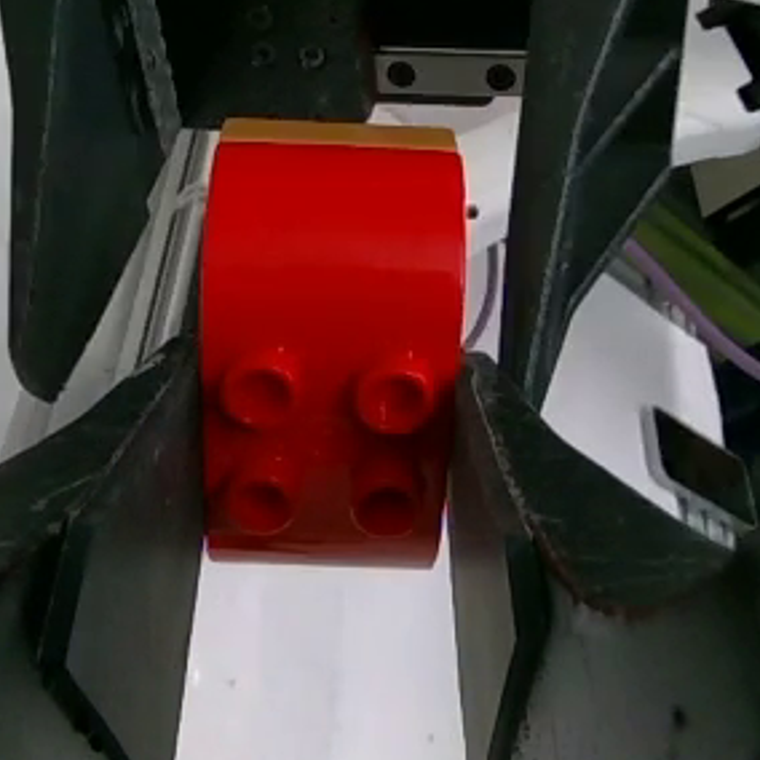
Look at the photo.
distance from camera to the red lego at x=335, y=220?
Roughly 5 inches
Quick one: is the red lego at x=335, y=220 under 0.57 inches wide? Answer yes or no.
No
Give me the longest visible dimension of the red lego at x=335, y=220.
Roughly 2 inches
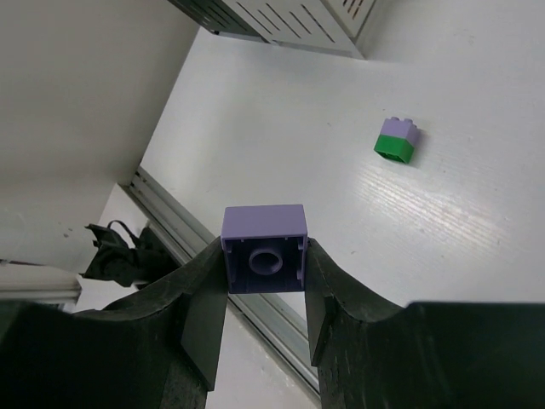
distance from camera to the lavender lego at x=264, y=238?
Roughly 5 inches
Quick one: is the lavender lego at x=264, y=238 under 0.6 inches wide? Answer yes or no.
No
